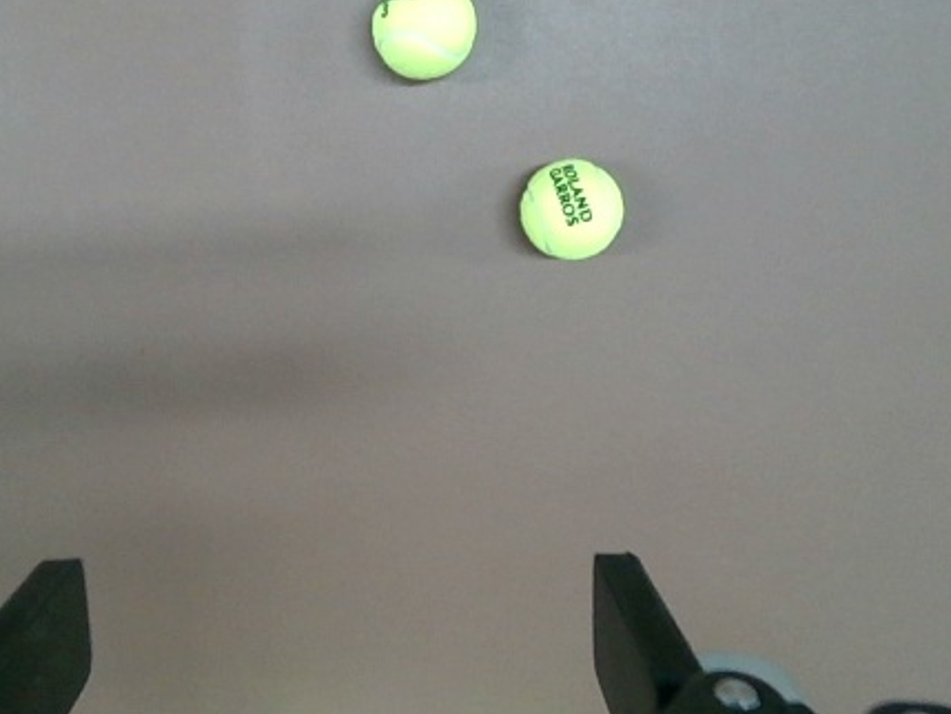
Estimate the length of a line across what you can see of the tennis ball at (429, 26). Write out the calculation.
Physical span ≈ 6.5 cm
Edge pixels: (373, 26), (475, 26)
Span in pixels = 475 - 373 = 102 px
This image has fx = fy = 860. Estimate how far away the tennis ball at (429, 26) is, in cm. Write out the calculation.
Depth = focal length · physical span / span in pixels = 860 · 6.5 / 102 = 54.8 cm
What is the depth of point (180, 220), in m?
0.617
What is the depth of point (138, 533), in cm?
65.8
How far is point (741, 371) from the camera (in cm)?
63.1
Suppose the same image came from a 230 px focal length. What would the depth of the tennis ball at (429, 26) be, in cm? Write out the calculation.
Depth = focal length · physical span / span in pixels = 230 · 6.5 / 102 = 14.7 cm
